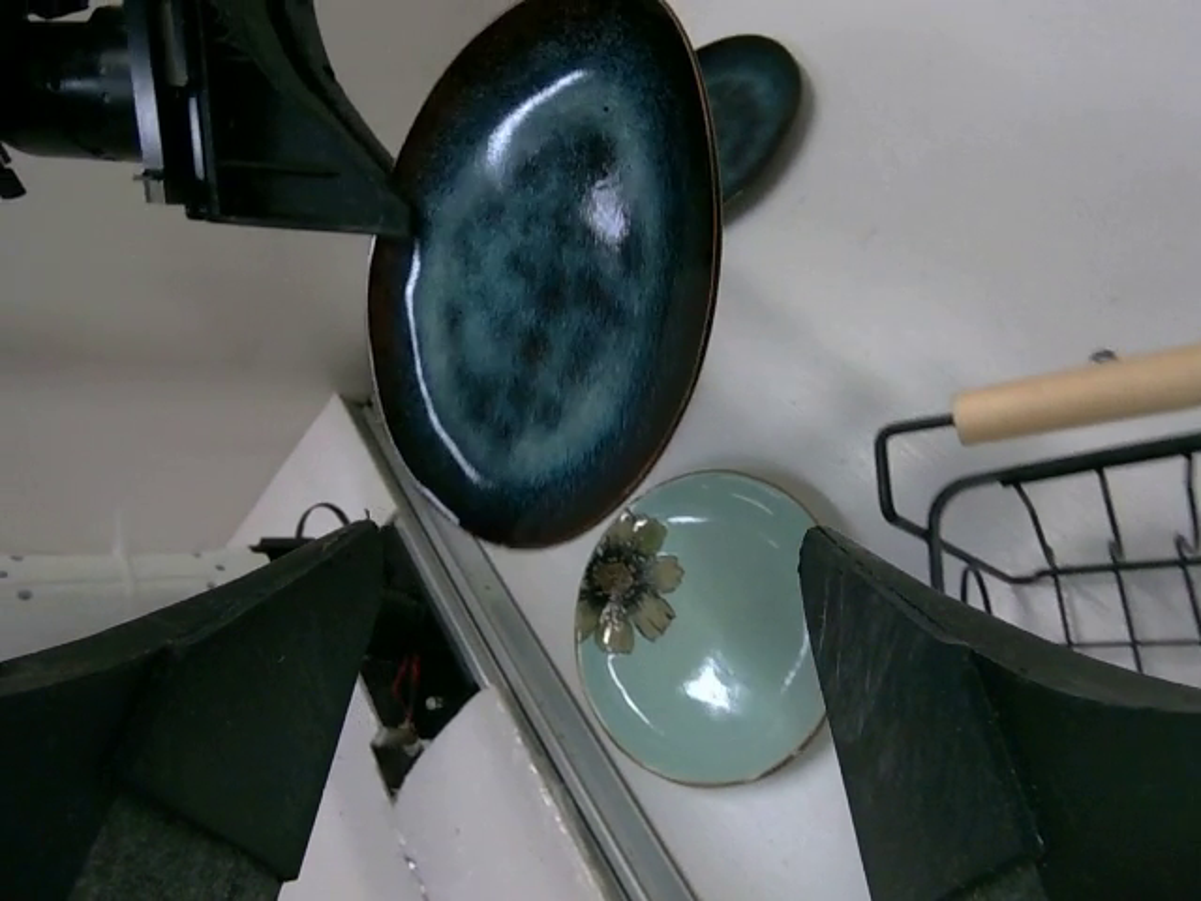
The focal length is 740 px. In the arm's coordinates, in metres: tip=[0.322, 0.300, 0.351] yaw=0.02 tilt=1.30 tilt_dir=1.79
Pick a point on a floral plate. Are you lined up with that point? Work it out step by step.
Floral plate: at (695, 656)
Going straight down, the gripper lands at: (950, 659)
Gap right in the image ≈ -0.155 m
Gap up in the image ≈ 0.008 m
Image right, in the arm's axes = (cos(yaw), sin(yaw)) = (cos(0.02), sin(0.02)) = (1.000, 0.020)
Image up, in the arm's axes = (-sin(yaw), cos(yaw)) = (-0.020, 1.000)
Move = gap right × image right + gap up × image up = -0.155 × (1.000, 0.020) + 0.008 × (-0.020, 1.000) = (-0.155, 0.005) m
Target = tip + move = (0.322, 0.300) + (-0.155, 0.005) = (0.167, 0.305) m
Distance to move = √((-0.155)² + 0.005²) = 0.155 m
Lined up (within 0.02 m)? 0.155 ≥ 0.02, so no
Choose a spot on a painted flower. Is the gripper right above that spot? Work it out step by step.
Painted flower: at (627, 577)
Going straight down, the gripper lands at: (950, 659)
Gap right in the image ≈ -0.206 m
Gap up in the image ≈ 0.064 m
Image right, in the arm's axes = (cos(yaw), sin(yaw)) = (cos(0.02), sin(0.02)) = (1.000, 0.020)
Image up, in the arm's axes = (-sin(yaw), cos(yaw)) = (-0.020, 1.000)
Move = gap right × image right + gap up × image up = -0.206 × (1.000, 0.020) + 0.064 × (-0.020, 1.000) = (-0.207, 0.060) m
Target = tip + move = (0.322, 0.300) + (-0.207, 0.060) = (0.115, 0.360) m
Distance to move = √((-0.207)² + 0.060²) = 0.216 m
Lined up (within 0.02 m)? 0.216 ≥ 0.02, so no
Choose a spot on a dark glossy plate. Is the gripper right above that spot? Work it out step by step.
Dark glossy plate: at (539, 320)
Going straight down, the gripper lands at: (950, 659)
Gap right in the image ≈ -0.070 m
Gap up in the image ≈ 0.103 m
Image right, in the arm's axes = (cos(yaw), sin(yaw)) = (cos(0.02), sin(0.02)) = (1.000, 0.020)
Image up, in the arm's axes = (-sin(yaw), cos(yaw)) = (-0.020, 1.000)
Move = gap right × image right + gap up × image up = -0.070 × (1.000, 0.020) + 0.103 × (-0.020, 1.000) = (-0.072, 0.102) m
Target = tip + move = (0.322, 0.300) + (-0.072, 0.102) = (0.250, 0.402) m
Distance to move = √((-0.072)² + 0.102²) = 0.125 m
Lined up (within 0.02 m)? 0.125 ≥ 0.02, so no
